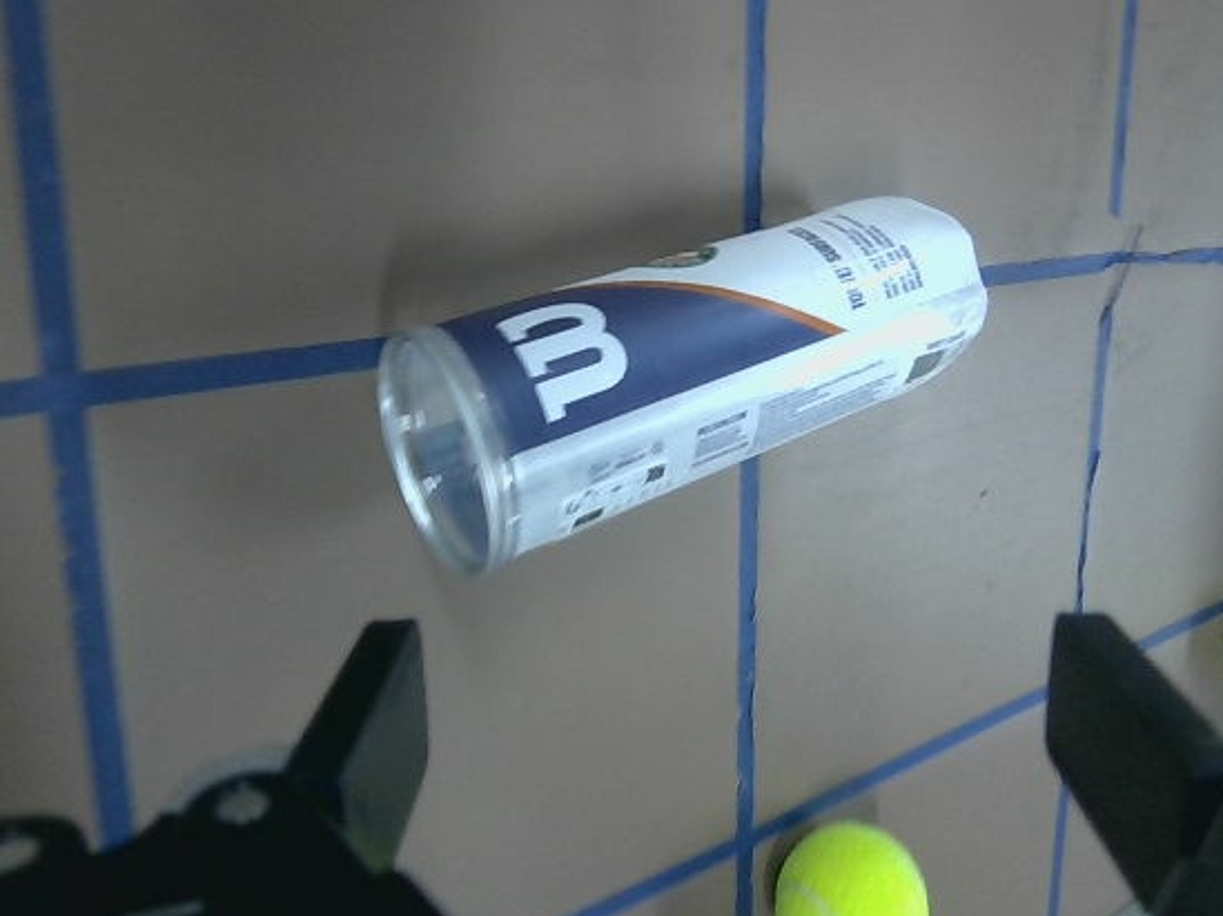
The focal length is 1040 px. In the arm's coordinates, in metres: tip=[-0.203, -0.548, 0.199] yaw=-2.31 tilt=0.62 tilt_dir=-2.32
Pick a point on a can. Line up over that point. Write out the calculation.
Can: pixel (549, 413)
Going straight down, the gripper lands at: (332, 407)
Offset right in the picture: about 0.038 m
Offset up in the picture: about 0.005 m
Picture right, in the arm's axes = (cos(yaw), sin(yaw)) = (cos(-2.31), sin(-2.31)) = (-0.674, -0.739)
Picture up, in the arm's axes = (-sin(yaw), cos(yaw)) = (0.739, -0.674)
Move = offset right * picture right + offset up * picture up = 0.038 * (-0.674, -0.739) + 0.005 * (0.739, -0.674) = (-0.022, -0.031) m
Goal = tip + move = (-0.203, -0.548) + (-0.022, -0.031) = (-0.225, -0.579) m
Length of the move = sqrt((-0.022)^2 + (-0.031)^2) = 0.038 m
Lined up before the move (within 0.02 m)? 0.038 >= 0.02, so no
